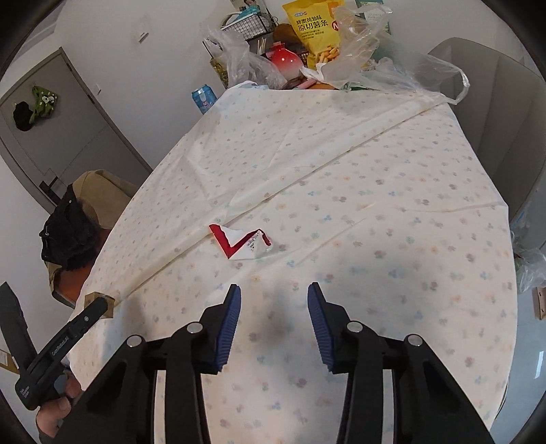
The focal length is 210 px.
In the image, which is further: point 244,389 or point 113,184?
point 113,184

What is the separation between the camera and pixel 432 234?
14.7cm

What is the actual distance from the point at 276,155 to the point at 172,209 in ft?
0.618

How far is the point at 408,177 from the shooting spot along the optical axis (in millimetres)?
189

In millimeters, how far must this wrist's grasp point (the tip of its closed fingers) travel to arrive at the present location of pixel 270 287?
53

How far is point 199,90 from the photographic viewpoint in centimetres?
49.2

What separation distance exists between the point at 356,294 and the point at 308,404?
9.3 cm

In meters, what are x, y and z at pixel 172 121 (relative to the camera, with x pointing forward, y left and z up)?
(1.100, 0.652, 0.730)

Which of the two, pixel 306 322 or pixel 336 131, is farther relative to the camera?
pixel 336 131

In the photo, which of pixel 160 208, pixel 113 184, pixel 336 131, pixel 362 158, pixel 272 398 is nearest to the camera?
pixel 272 398

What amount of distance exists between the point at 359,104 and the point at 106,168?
5.726 ft

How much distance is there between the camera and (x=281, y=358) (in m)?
0.142

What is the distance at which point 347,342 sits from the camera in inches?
2.84

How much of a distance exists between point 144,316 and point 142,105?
4.725 feet

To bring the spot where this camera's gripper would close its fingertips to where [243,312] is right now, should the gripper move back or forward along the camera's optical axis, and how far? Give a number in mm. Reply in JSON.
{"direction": "forward", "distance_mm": 47}

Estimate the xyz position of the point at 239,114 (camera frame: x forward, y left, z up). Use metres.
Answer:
(0.375, 0.068, 0.246)

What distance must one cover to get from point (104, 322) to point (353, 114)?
54.5cm

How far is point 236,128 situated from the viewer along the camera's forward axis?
0.387 metres

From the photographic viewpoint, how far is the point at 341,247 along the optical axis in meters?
0.177

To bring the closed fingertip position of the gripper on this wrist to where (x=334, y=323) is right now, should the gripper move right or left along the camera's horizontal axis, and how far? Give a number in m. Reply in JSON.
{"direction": "right", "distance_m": 0.025}

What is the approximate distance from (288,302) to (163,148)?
62.63 inches

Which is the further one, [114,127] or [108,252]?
[114,127]

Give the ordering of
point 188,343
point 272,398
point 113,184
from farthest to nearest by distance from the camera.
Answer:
point 113,184
point 272,398
point 188,343

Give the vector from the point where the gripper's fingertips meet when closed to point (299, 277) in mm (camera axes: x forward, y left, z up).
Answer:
(47, -21, -1)

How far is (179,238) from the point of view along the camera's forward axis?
9.19 inches

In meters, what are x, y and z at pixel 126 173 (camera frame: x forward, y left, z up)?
(1.392, 1.225, 0.511)

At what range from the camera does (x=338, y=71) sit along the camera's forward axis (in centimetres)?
21.9
